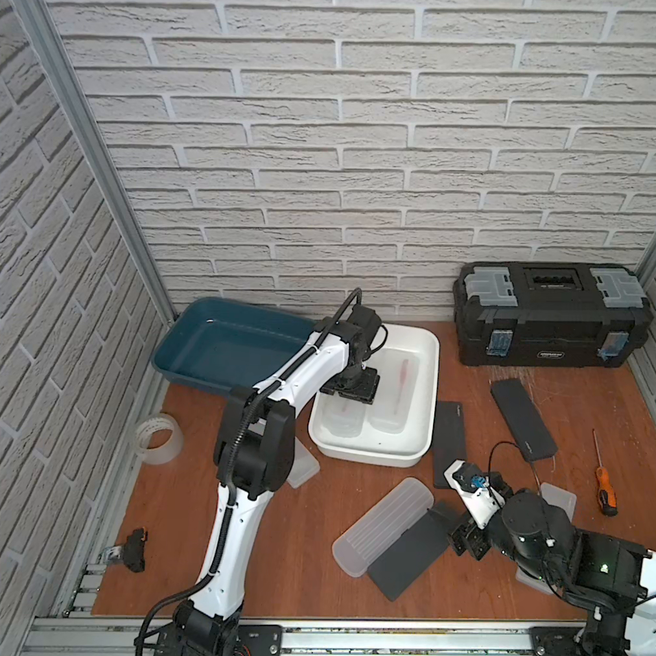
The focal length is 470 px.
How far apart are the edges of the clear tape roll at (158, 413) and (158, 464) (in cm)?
10.6
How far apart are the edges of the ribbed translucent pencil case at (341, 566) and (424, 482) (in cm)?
22.0
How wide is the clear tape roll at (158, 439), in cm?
11.9
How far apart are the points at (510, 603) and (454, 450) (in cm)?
29.7
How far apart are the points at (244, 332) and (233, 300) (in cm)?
9.8
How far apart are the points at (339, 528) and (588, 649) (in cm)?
44.0
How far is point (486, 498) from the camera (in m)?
0.626
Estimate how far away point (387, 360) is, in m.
1.096
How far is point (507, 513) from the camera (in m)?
0.575
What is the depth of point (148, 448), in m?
0.993
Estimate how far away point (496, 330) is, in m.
1.021
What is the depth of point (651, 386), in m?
1.142
